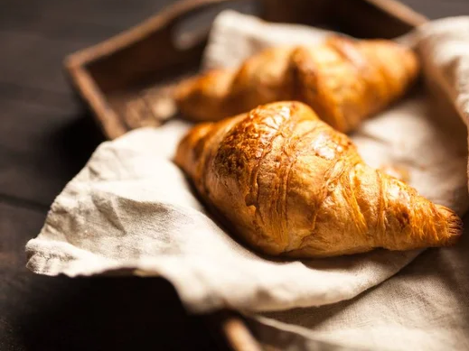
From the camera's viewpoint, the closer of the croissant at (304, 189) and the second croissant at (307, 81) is the croissant.
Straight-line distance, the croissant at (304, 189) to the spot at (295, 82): 101mm.
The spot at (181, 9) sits 467mm from the camera.
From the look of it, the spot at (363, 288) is 337mm from the camera.
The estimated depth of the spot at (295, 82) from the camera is 415mm.
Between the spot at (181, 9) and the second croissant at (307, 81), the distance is 113mm.
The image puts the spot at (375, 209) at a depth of 335mm.
